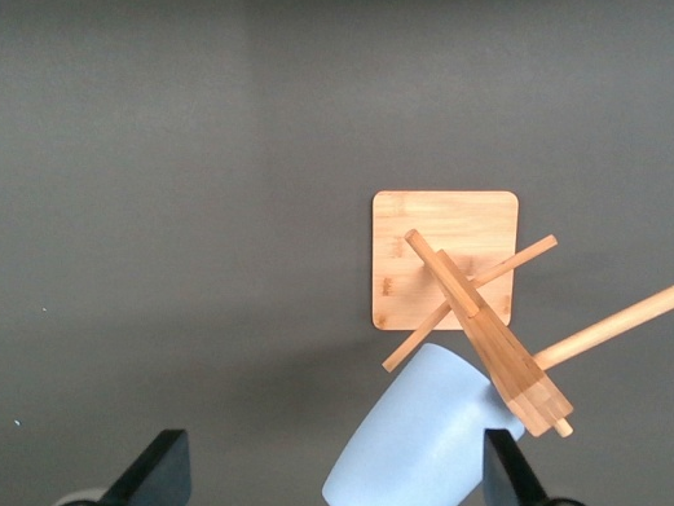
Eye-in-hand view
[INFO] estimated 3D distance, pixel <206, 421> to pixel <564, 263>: 19 inches
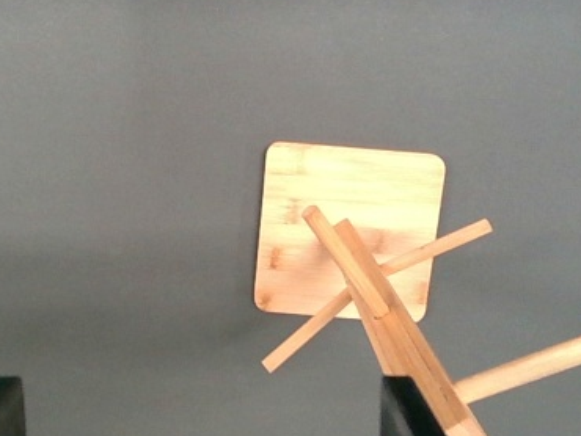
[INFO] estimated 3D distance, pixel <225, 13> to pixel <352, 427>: 17 inches
